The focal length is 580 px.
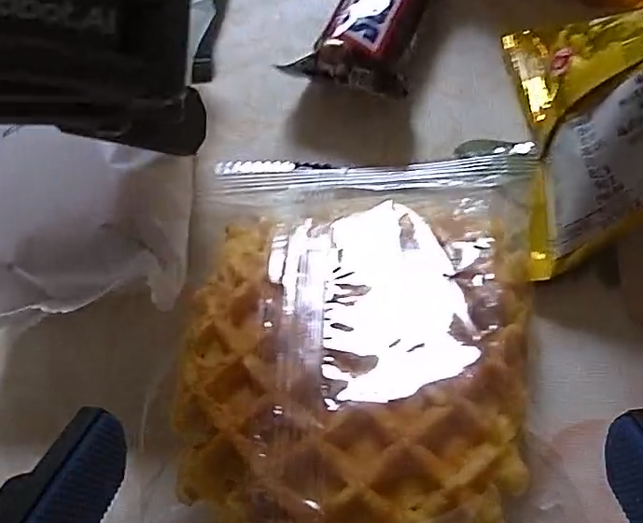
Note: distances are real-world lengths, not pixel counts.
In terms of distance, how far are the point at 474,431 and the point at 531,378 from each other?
0.96 inches

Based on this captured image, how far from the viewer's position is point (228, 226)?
6.09 inches

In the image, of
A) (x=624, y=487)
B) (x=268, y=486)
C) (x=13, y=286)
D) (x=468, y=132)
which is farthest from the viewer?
(x=468, y=132)

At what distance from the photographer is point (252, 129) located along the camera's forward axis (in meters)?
0.170

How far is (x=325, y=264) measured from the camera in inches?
5.41

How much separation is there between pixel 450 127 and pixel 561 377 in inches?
3.06

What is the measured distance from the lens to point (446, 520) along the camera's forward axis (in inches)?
4.40

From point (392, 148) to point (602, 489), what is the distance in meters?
0.108

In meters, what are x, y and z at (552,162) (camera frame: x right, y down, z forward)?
(0.058, -0.025, 0.134)

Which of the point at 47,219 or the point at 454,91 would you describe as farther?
the point at 454,91

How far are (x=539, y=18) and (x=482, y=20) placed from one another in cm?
2.0

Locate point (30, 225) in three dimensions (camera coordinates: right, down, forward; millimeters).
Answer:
(-76, -9, 136)

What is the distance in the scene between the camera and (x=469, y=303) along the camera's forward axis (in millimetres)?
130

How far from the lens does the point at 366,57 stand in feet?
0.524

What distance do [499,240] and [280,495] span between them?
0.083 metres

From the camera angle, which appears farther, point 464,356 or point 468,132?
point 468,132

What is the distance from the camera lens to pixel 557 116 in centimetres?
13.2

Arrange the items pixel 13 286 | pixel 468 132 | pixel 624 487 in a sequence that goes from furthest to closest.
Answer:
pixel 468 132
pixel 13 286
pixel 624 487

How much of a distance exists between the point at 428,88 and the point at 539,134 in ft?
0.124

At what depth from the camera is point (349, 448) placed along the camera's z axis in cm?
11.7

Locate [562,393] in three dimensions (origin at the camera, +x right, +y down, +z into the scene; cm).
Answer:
(5.8, 3.3, 12.9)

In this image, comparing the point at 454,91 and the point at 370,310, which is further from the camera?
the point at 454,91

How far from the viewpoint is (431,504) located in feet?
0.370
